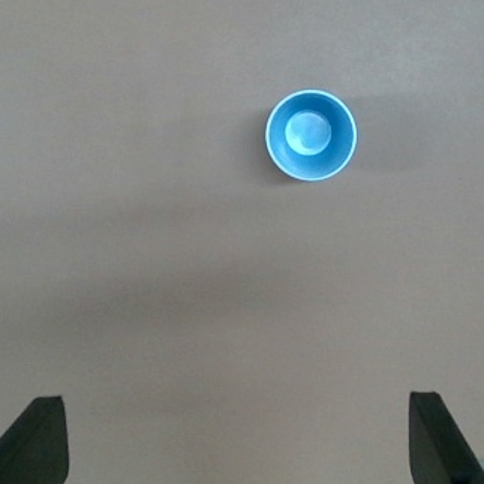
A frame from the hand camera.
width of the cup: 0.087m.
the cup range from camera: 0.591m.
